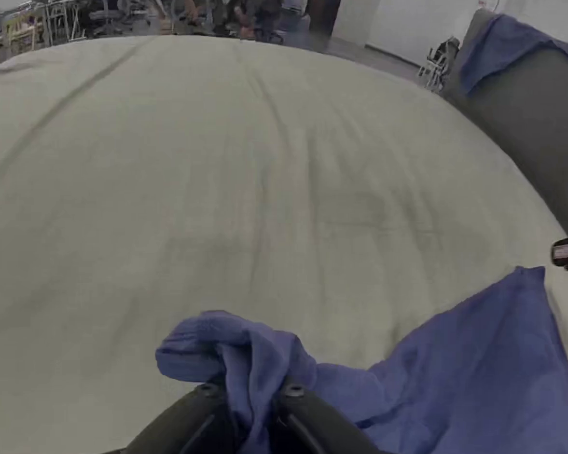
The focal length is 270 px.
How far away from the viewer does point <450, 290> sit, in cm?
roughly 26.7 centimetres
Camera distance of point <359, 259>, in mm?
roughly 261 millimetres
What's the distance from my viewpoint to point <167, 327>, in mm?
roughly 173 millimetres
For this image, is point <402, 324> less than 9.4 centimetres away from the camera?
no
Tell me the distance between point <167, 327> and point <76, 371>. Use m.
roughly 0.075 metres
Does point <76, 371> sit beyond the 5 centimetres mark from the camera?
yes
